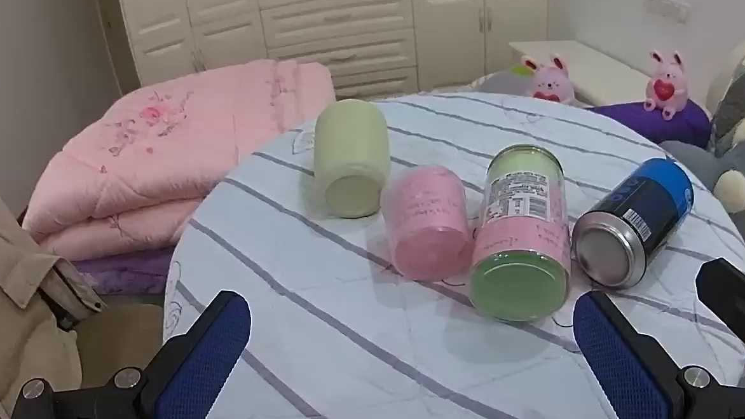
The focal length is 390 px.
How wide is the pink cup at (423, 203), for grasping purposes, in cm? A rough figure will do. 6 centimeters
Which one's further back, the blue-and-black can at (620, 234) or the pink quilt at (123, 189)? the pink quilt
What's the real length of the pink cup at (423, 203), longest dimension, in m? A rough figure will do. 0.09 meters
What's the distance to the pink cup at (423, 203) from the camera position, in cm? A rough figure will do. 28 centimeters
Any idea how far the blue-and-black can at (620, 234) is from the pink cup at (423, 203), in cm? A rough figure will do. 14 centimeters
